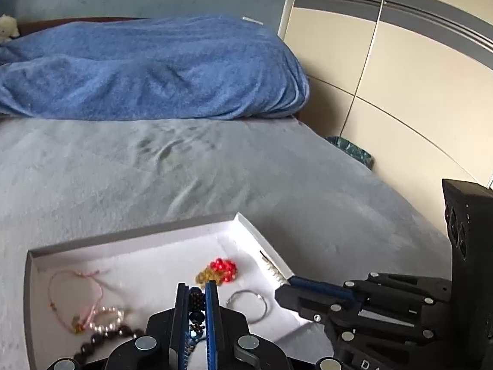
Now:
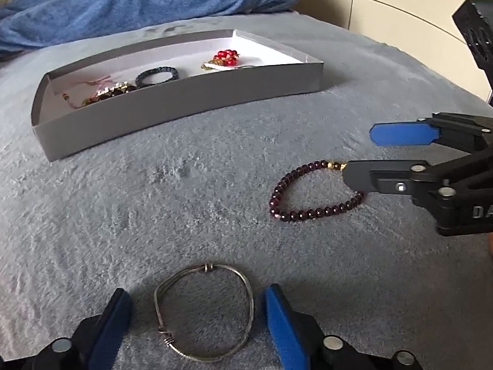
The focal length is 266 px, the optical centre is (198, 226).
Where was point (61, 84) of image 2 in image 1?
[45, 265]
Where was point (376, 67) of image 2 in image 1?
[369, 241]
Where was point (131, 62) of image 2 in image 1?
[121, 248]
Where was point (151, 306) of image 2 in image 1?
out of view
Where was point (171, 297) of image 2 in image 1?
out of view
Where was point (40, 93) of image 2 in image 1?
[26, 306]
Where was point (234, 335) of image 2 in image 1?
out of view
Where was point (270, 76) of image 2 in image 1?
hidden
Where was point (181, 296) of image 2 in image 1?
out of view
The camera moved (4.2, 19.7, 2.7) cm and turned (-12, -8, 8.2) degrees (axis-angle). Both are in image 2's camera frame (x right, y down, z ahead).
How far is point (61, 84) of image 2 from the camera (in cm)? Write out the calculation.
In image 1: (45, 265)
Lens distortion: too large to triangulate
Depth ≈ 28.4 cm
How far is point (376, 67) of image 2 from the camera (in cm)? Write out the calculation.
In image 1: (369, 241)
Lens distortion: too large to triangulate
Depth ≈ 35.6 cm
